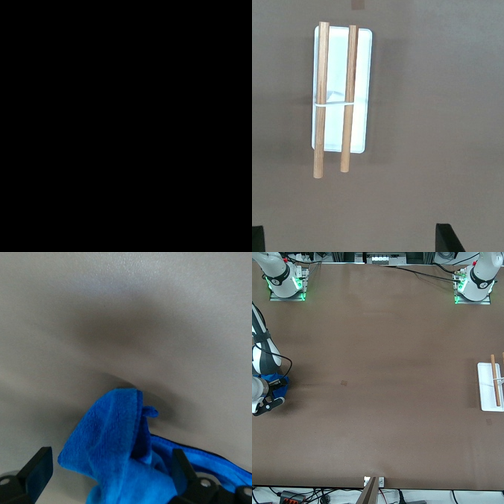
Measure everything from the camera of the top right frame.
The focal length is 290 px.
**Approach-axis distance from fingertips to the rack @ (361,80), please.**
15.6in or so.

